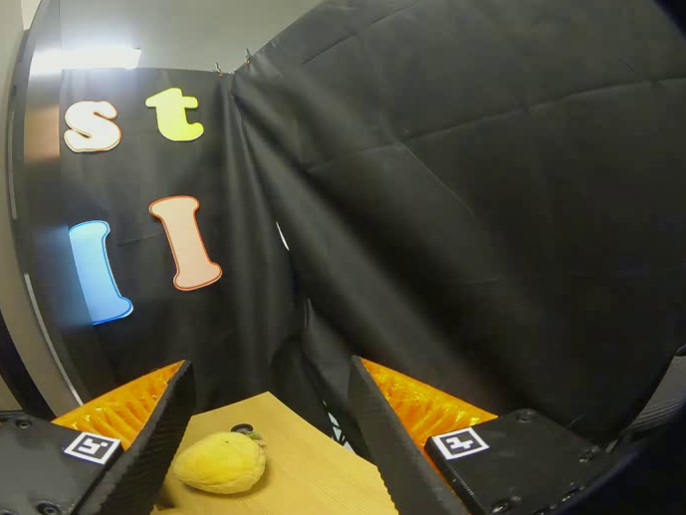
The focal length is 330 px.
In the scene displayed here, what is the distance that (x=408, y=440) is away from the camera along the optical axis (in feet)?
0.280

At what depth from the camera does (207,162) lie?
37.27 inches

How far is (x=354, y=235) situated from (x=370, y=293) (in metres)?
0.171

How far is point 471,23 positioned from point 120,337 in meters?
1.159

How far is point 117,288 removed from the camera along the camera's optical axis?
0.652 meters

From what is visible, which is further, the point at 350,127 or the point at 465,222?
the point at 350,127

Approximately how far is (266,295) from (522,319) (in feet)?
2.415

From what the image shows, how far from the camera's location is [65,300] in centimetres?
31.0

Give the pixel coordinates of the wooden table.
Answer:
[317, 512]

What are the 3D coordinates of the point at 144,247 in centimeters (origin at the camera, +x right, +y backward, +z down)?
(-52.9, -73.4, -2.2)

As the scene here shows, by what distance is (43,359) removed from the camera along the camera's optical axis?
210 mm

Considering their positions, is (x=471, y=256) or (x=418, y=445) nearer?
(x=418, y=445)

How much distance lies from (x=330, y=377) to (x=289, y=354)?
164 millimetres

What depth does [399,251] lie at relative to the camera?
715 mm

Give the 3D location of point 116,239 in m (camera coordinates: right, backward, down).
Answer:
(-0.584, -0.675, -0.043)

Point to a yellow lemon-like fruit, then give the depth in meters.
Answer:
(219, 463), 0.461 meters

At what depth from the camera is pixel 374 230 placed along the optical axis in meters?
0.753

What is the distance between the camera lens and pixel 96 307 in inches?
22.66

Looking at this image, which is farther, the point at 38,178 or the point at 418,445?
the point at 38,178
